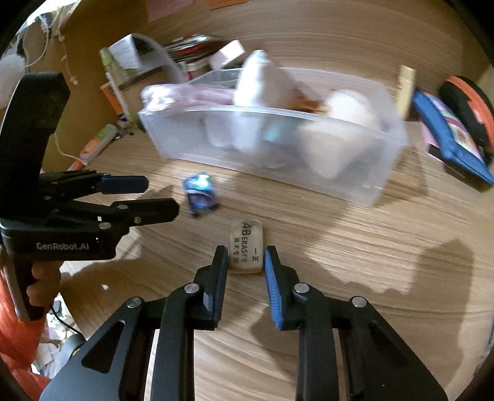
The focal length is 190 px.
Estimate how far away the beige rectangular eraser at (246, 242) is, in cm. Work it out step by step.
Physical span: about 3.8 cm
Opposite edges: (246, 220), (246, 274)
Span in pixels = 274 - 220 = 54 px
Depth = focal length * physical span / span in pixels = 190 * 3.8 / 54 = 13.4 cm
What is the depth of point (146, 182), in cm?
18.3
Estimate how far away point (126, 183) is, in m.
0.165
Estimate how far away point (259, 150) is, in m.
0.155
